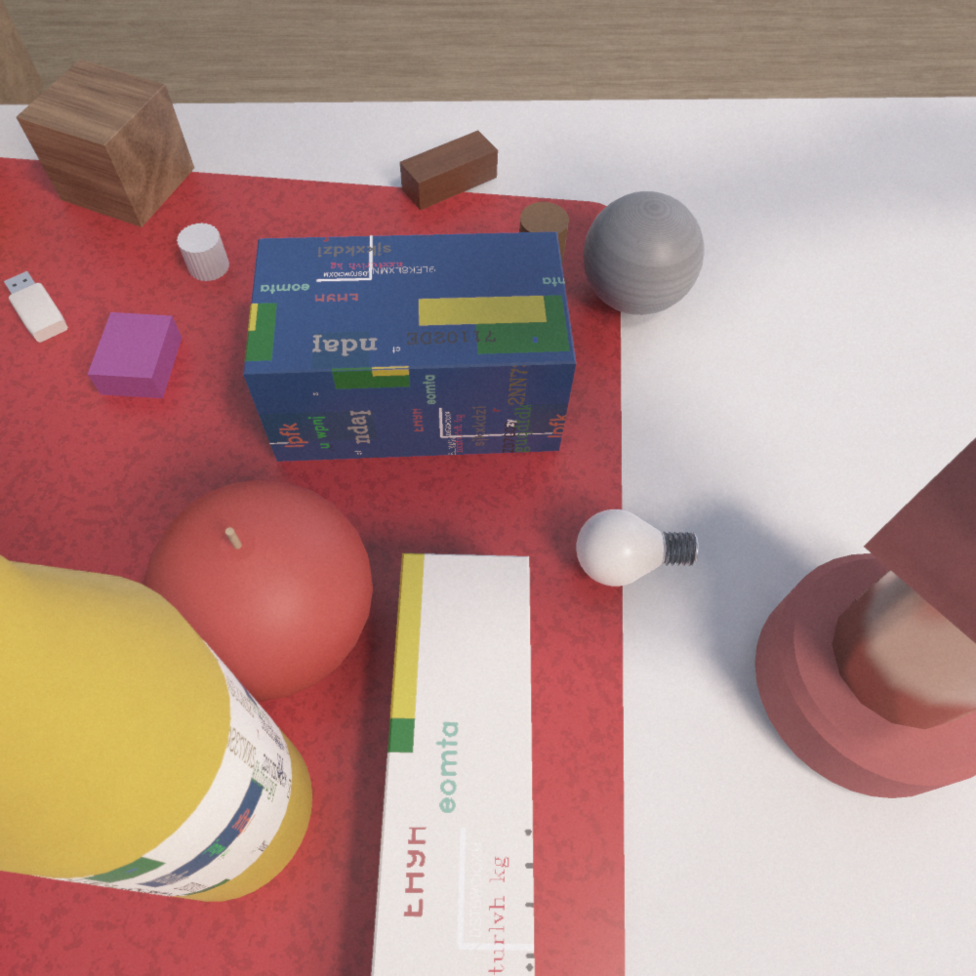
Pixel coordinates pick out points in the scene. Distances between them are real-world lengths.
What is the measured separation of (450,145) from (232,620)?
298 millimetres

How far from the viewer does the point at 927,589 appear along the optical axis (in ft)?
0.69

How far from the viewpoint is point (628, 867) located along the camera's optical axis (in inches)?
11.02

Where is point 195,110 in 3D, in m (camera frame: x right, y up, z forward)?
(-0.173, 0.223, 0.474)

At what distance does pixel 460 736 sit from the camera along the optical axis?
26.1 cm

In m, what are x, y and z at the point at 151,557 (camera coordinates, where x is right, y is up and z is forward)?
(-0.114, -0.024, 0.270)

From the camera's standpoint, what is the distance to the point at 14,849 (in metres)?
0.14

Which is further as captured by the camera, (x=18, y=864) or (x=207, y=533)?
(x=207, y=533)

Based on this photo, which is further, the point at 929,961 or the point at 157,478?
the point at 157,478

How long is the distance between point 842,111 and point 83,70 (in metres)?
0.43

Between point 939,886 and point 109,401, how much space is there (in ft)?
1.27

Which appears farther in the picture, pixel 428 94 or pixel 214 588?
pixel 428 94

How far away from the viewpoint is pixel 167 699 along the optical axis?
0.15 m

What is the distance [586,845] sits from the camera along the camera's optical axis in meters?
0.28

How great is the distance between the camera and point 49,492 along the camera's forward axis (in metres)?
0.34

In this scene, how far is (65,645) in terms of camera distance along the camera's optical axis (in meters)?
0.13

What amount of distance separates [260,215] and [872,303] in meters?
0.33
